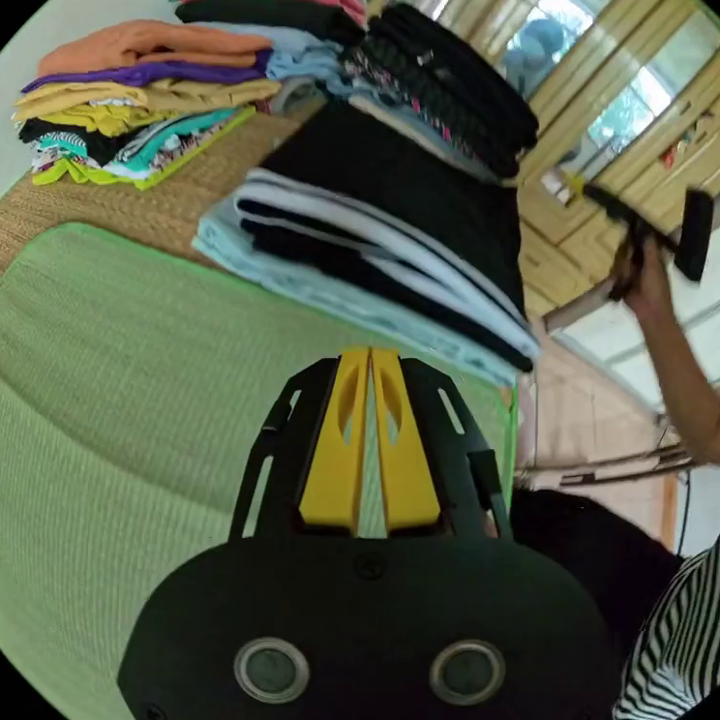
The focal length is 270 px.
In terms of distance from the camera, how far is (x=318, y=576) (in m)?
0.045

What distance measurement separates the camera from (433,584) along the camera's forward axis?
4.2cm

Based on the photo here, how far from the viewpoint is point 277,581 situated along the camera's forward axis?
43 millimetres

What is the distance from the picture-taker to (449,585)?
4.2 centimetres

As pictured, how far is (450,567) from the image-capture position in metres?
0.044

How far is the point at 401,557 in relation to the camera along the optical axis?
0.047 m

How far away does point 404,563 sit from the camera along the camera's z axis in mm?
46
